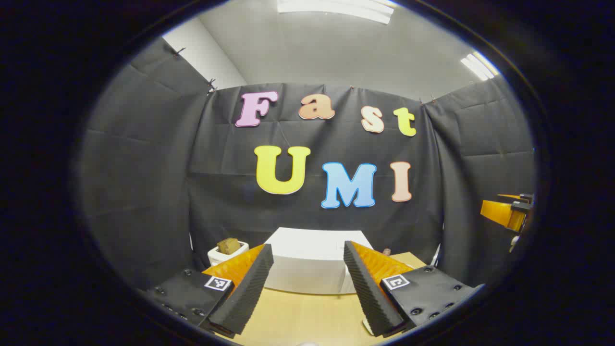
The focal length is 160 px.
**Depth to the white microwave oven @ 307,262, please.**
about 0.457 m

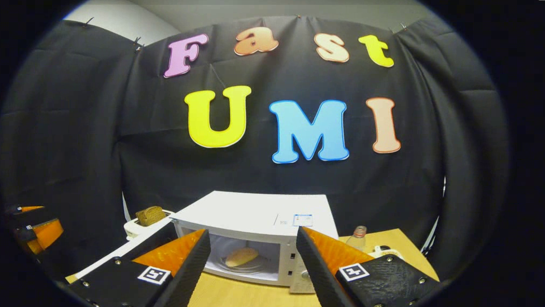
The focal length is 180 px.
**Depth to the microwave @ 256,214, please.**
about 0.397 m

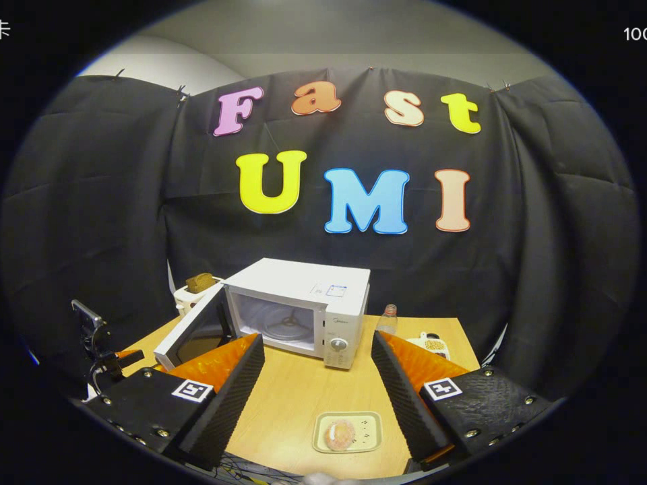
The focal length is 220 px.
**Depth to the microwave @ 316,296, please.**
about 0.526 m

